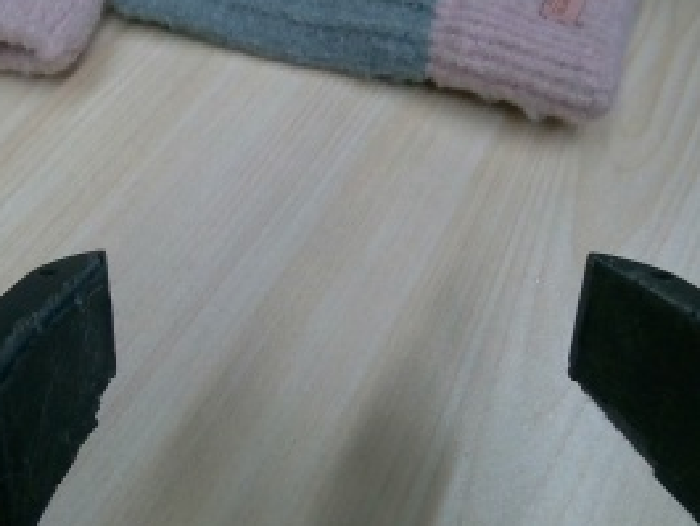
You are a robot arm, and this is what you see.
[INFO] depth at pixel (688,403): 7.7 cm
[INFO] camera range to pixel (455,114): 17.6 cm
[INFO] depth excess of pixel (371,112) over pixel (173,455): 5.0 cm
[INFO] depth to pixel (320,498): 12.4 cm
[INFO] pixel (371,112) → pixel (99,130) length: 8.0 cm
